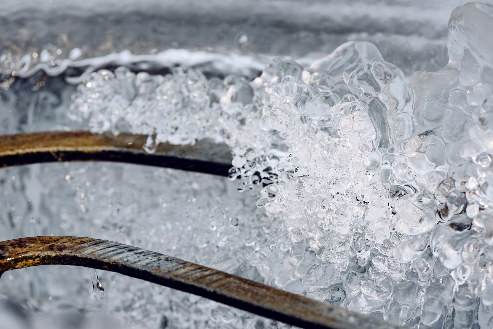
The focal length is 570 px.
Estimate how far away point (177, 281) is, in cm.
16.0
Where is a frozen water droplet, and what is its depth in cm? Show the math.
Position in the image: (96, 285)
Endpoints: (91, 268), (100, 299)
Apparent size = √((100 − 91)² + (299 − 268)²) = 32 px
Real size ≈ 1.1 cm
Depth = focal length × real size / apparent size = 570 × 1.1 / 32 = 19.6 cm
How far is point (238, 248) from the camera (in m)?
0.21
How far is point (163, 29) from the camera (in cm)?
28.5
